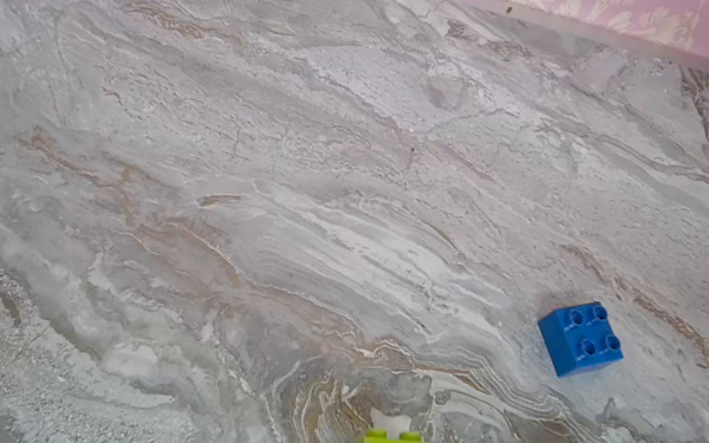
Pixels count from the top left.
Pixel (381, 92) is at a depth of 0.398 meters.
Measured from the camera, pixel (484, 166) is 0.392 meters away.
Depth comparison of pixel (43, 244) and pixel (302, 153): the farther is pixel (302, 153).
Pixel (597, 307) sits 0.333 meters from the camera.
Pixel (69, 328) has a depth from the camera of 0.274 meters.
